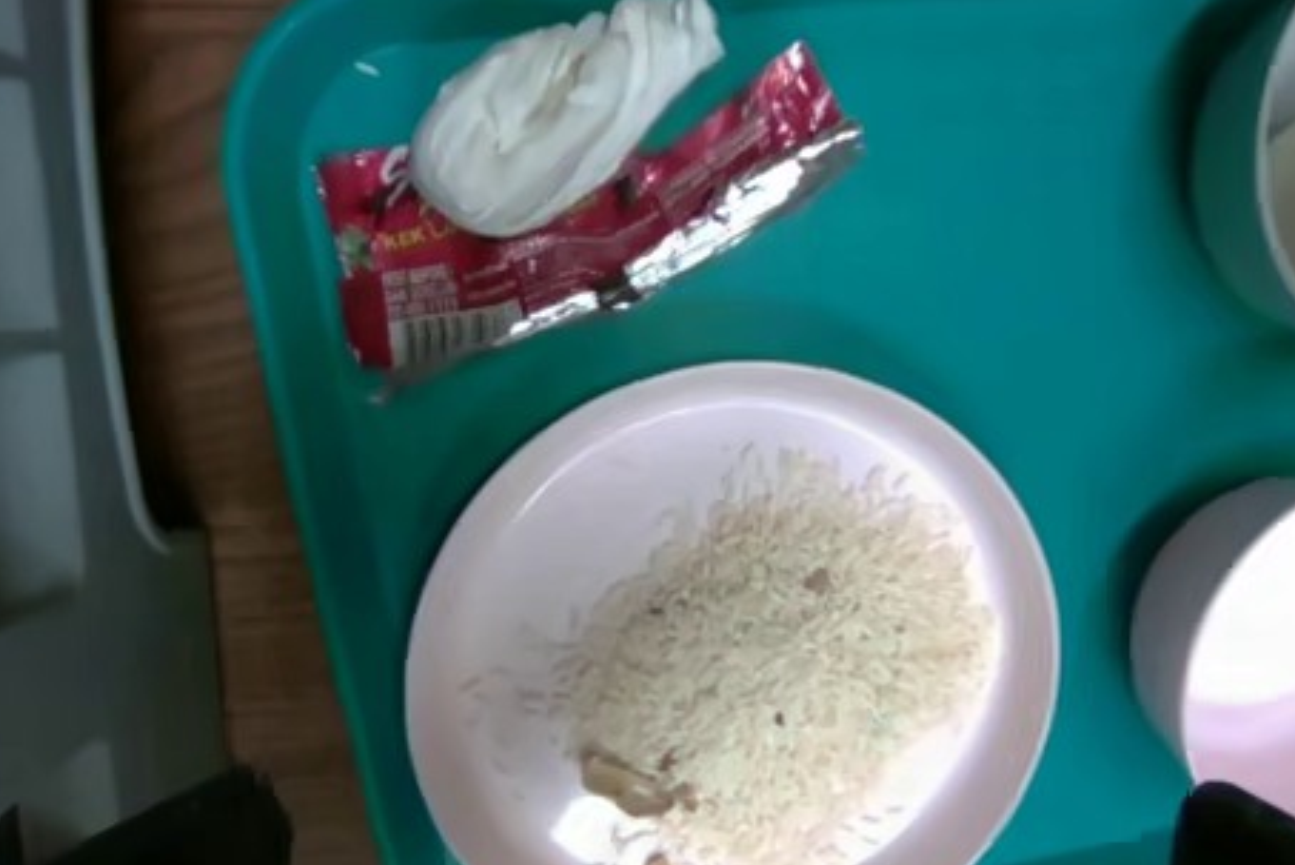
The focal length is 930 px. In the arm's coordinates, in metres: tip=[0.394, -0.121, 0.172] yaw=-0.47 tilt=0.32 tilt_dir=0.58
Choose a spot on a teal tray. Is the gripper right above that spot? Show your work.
Teal tray: pixel (1045, 349)
Spot straight below the gripper: (630, 509)
Offset right in the picture ≈ 0.126 m
Offset up in the picture ≈ 0.044 m
Picture right, in the arm's axes = (cos(yaw), sin(yaw)) = (cos(-0.47), sin(-0.47)) = (0.892, -0.453)
Picture up, in the arm's axes = (-sin(yaw), cos(yaw)) = (0.453, 0.892)
Move = offset right × picture right + offset up × picture up = 0.126 × (0.892, -0.453) + 0.044 × (0.453, 0.892) = (0.132, -0.018) m
New position = tip + move = (0.394, -0.121) + (0.132, -0.018) = (0.526, -0.139) m
Distance to move = √(0.132² + (-0.018)²) = 0.133 m
Lined up (within 0.02 m)? 0.133 ≥ 0.02, so no
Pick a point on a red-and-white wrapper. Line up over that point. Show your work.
Red-and-white wrapper: pixel (648, 235)
Spot straight below the gripper: (630, 509)
Offset right in the picture ≈ 0.005 m
Offset up in the picture ≈ 0.072 m
Picture right, in the arm's axes = (cos(yaw), sin(yaw)) = (cos(-0.47), sin(-0.47)) = (0.892, -0.453)
Picture up, in the arm's axes = (-sin(yaw), cos(yaw)) = (0.453, 0.892)
Move = offset right × picture right + offset up × picture up = 0.005 × (0.892, -0.453) + 0.072 × (0.453, 0.892) = (0.037, 0.062) m
New position = tip + move = (0.394, -0.121) + (0.037, 0.062) = (0.431, -0.059) m
Distance to move = √(0.037² + 0.062²) = 0.072 m
Lined up to begin with (within 0.02 m)? 0.072 ≥ 0.02, so no
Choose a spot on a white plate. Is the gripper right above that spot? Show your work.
White plate: pixel (534, 549)
Spot straight below the gripper: (630, 509)
Offset right in the picture ≈ -0.025 m
Offset up in the picture ≈ -0.010 m
Picture right, in the arm's axes = (cos(yaw), sin(yaw)) = (cos(-0.47), sin(-0.47)) = (0.892, -0.453)
Picture up, in the arm's axes = (-sin(yaw), cos(yaw)) = (0.453, 0.892)
Move = offset right × picture right + offset up × picture up = -0.025 × (0.892, -0.453) + (-0.010) × (0.453, 0.892) = (-0.027, 0.002) m
New position = tip + move = (0.394, -0.121) + (-0.027, 0.002) = (0.367, -0.119) m
Distance to move = √((-0.027)² + 0.002²) = 0.027 m
Lined up (within 0.02 m)? 0.027 ≥ 0.02, so no
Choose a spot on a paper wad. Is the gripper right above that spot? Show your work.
Paper wad: pixel (566, 107)
Spot straight below the gripper: (630, 509)
Offset right in the picture ≈ -0.015 m
Offset up in the picture ≈ 0.100 m
Picture right, in the arm's axes = (cos(yaw), sin(yaw)) = (cos(-0.47), sin(-0.47)) = (0.892, -0.453)
Picture up, in the arm's axes = (-sin(yaw), cos(yaw)) = (0.453, 0.892)
Move = offset right × picture right + offset up × picture up = -0.015 × (0.892, -0.453) + 0.100 × (0.453, 0.892) = (0.032, 0.096) m
New position = tip + move = (0.394, -0.121) + (0.032, 0.096) = (0.426, -0.025) m
Distance to move = √(0.032² + 0.096²) = 0.101 m
Lined up (within 0.02 m)? 0.101 ≥ 0.02, so no
